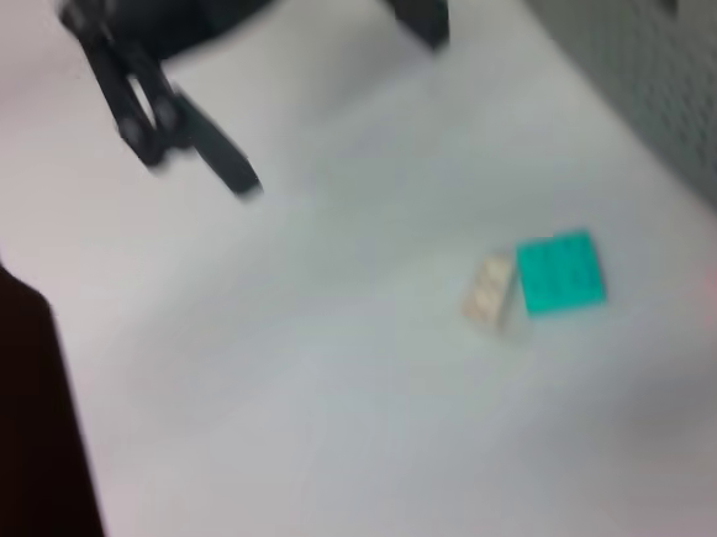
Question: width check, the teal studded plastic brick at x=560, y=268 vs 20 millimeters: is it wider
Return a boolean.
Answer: True

